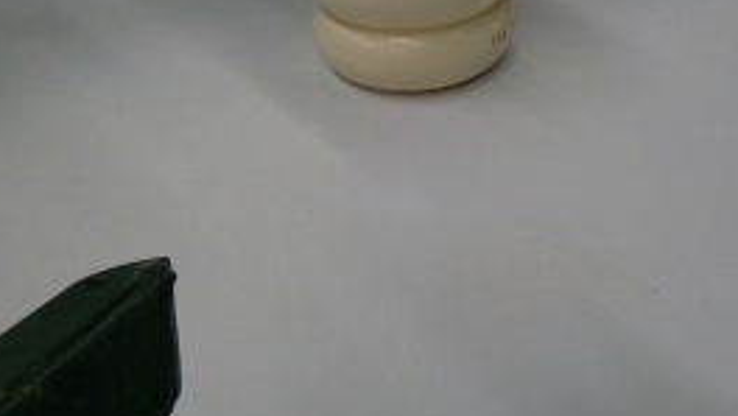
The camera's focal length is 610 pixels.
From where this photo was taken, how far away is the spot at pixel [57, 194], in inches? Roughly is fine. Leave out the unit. 11
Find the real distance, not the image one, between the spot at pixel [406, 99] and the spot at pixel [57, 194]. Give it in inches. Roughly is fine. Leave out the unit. 6
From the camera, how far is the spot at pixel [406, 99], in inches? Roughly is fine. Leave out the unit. 12
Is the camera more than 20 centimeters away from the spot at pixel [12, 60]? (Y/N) Y
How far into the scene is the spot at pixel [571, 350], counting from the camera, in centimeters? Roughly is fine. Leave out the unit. 18
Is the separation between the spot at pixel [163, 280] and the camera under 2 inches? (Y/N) N
